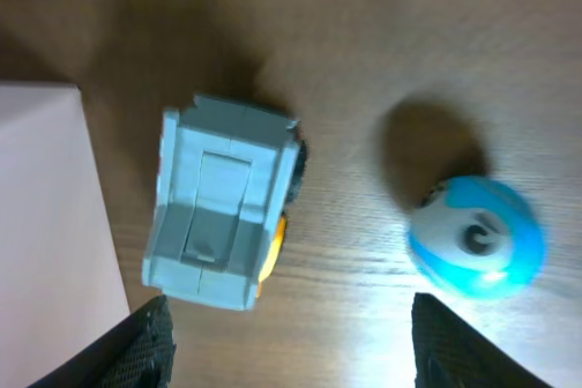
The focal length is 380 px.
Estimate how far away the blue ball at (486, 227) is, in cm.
17.1
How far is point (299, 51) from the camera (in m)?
0.176
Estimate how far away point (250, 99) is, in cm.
18.8
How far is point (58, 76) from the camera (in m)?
0.189
